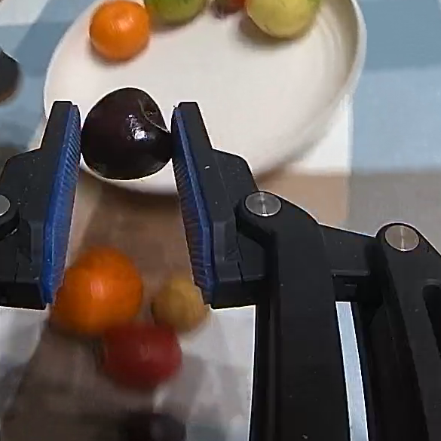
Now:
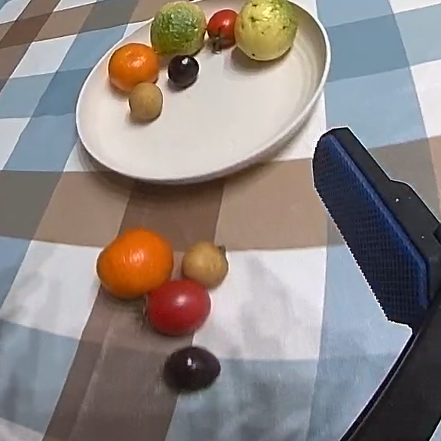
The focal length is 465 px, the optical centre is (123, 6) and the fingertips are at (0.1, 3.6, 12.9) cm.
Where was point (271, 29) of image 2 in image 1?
out of view
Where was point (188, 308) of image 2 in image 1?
[152, 358]
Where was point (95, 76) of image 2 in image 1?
[74, 33]
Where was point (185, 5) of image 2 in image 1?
out of view
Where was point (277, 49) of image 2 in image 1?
[296, 23]
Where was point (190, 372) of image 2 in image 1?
[148, 438]
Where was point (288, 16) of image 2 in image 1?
out of view
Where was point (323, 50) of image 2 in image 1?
[354, 30]
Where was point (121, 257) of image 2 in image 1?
[79, 284]
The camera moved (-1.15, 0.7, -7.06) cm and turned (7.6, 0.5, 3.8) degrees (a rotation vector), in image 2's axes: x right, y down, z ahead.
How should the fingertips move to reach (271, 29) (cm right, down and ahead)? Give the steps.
Match in image 1: out of view, so can't triangulate
Depth by eye ≈ 32.5 cm
Right of the camera ≈ 10.7 cm
Down from the camera ≈ 1.7 cm
Offset = (right, down, depth) − fingertips = (10.7, 1.7, 32.5) − (0.1, 3.6, 12.9) = (10.6, -1.9, 19.6) cm
Is that point where the fingertips would close? no
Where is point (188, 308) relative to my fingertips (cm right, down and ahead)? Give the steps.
Match in image 1: (152, 358)
Lens distortion: too large to triangulate
Depth by eye ≈ 19.0 cm
Right of the camera ≈ 3.1 cm
Down from the camera ≈ 14.8 cm
Offset = (right, down, depth) − fingertips = (3.1, 14.8, 19.0) − (0.1, 3.6, 12.9) = (3.0, 11.2, 6.1) cm
Is that point where the fingertips would close? no
